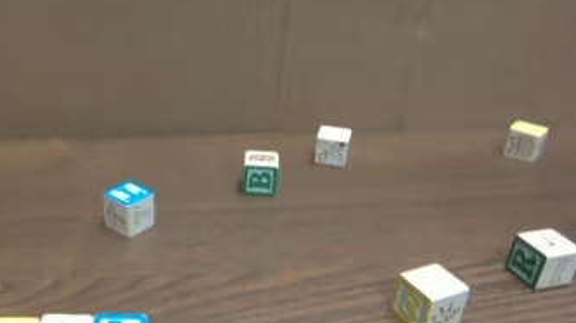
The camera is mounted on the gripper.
How far is the spot at (142, 73) from where the picture was taken (m)? Reply in plain English. The depth is 0.57 metres.
Compare the spot at (56, 209) with the spot at (210, 61): which one is closer to the camera? Reply in plain English. That would be the spot at (56, 209).
From this vantage point, how far off is the spot at (512, 14) (m)? Reply in plain English. Around 0.63 metres.
